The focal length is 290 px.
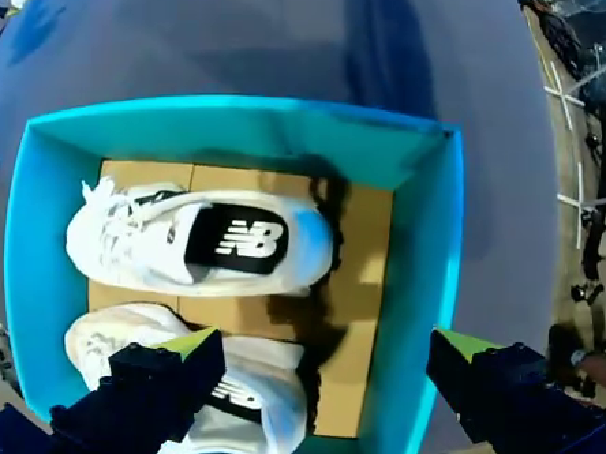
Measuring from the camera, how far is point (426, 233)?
0.176m

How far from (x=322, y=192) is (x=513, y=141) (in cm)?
25.2

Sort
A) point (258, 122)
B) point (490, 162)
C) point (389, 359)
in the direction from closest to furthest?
point (258, 122), point (389, 359), point (490, 162)

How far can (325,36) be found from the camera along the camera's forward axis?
0.300m

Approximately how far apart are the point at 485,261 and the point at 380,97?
21.8 cm

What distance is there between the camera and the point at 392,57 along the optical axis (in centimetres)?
29.3

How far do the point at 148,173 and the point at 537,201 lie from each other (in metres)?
0.470

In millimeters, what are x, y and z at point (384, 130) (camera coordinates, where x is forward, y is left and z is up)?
(156, -46, 56)

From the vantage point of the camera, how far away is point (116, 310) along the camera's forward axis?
0.265 m

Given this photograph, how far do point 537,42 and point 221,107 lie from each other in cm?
201.0

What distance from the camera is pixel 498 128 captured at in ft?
0.917

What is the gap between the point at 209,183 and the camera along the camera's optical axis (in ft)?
0.951

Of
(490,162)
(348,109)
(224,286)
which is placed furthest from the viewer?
(490,162)

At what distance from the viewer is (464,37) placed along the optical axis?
0.953 ft

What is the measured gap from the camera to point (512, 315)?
0.265 metres

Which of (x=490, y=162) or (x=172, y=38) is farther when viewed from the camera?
(x=172, y=38)

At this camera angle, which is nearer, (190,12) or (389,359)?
(389,359)

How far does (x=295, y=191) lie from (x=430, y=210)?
5.70 inches

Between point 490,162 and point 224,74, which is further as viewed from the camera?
point 224,74

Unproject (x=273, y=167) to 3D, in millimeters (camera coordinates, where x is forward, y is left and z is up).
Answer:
(268, 28, 56)

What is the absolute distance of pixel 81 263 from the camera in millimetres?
233

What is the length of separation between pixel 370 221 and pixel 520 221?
19.0 cm

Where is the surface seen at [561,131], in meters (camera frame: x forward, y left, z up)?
(1.000, -1.353, 0.510)
